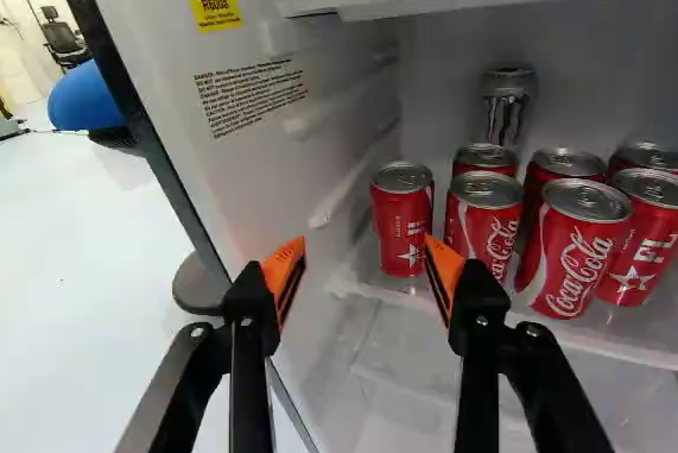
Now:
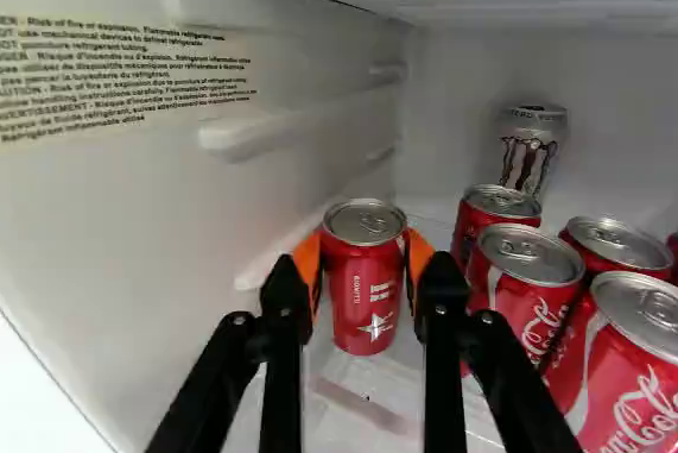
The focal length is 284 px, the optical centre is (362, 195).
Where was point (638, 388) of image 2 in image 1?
[571, 242]
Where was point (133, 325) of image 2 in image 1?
[267, 242]
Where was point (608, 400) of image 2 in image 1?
[557, 256]
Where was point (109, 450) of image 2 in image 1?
hidden
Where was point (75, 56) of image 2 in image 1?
[234, 88]
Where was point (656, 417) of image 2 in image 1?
[587, 260]
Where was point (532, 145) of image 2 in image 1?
[509, 100]
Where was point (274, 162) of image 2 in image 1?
[322, 138]
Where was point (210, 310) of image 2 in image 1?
hidden
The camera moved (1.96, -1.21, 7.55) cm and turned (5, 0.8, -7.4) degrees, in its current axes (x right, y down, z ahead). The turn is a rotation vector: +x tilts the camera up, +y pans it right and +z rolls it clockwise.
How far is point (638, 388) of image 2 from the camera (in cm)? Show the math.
Same point in image 1: (571, 242)
Lens distortion: too large to triangulate
Depth by eye ≈ 11.0 cm
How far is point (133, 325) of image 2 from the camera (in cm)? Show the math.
Same point in image 1: (267, 242)
Lens distortion: small
Without the rotation = (267, 242) rotated by (-5, -0.8, 7.4) degrees = (254, 255)
Disparity in x = 254 - 133 = 121 px
Pixels from centre = 254 - 362 = -108 px
Depth = (focal length × move right - pixels from centre × move ahead) / disparity = (284 × 1.96 - (-108) × 7.55) / 121 = (556.64 - (-815.4)) / 121 = 1372.04 / 121 = 11.3 cm
